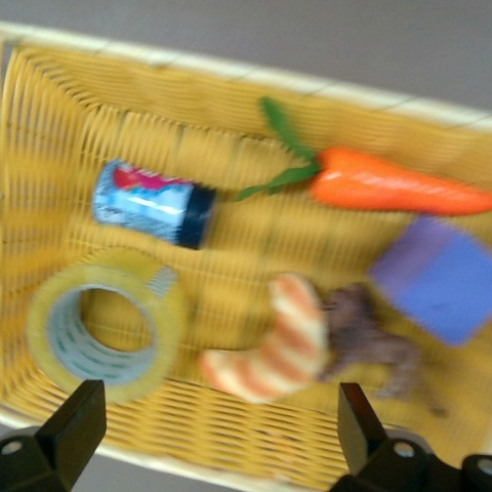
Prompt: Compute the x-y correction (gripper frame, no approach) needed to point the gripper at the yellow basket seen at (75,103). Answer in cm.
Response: To center the yellow basket seen at (75,103) on the tool axis, the gripper moves 11.6 cm left and 15.0 cm up.

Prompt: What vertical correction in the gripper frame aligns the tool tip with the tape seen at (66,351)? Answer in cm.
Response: The gripper's vertical error to the tape seen at (66,351), expressed in its own frame, is 3.6 cm down.

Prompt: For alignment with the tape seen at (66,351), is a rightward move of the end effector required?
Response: nope

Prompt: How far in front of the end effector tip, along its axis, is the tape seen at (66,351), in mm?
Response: Ignoring sideways offset, the tape seen at (66,351) is ahead of the fingertips along the approach axis by 137 mm.

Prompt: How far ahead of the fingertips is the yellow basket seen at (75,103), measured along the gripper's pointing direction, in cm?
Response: To be level with the yellow basket seen at (75,103), the gripper must still advance 14.3 cm.

